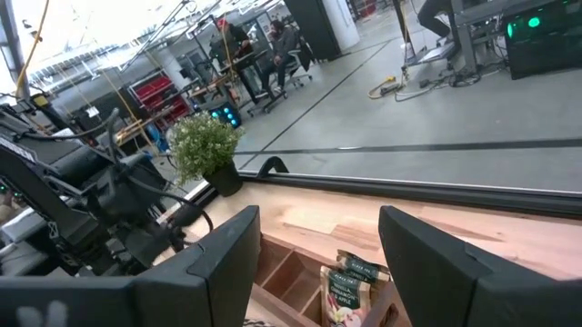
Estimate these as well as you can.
**Question:** Can you estimate how far the spot at [490, 21] is from the spot at [379, 80], in centimeters? No need to be exact. Write numbers in words.
**Answer:** One hundred thirty-eight centimetres.

**Question:** Is the spot at [490, 21] or the spot at [200, 105] the nearer one?
**Answer:** The spot at [490, 21].

**Question:** Measure how far the spot at [516, 36] and the spot at [136, 38] are from each other. Answer in centimeters. No need to be exact. Write numbers in words.
**Answer:** Four hundred forty-nine centimetres.

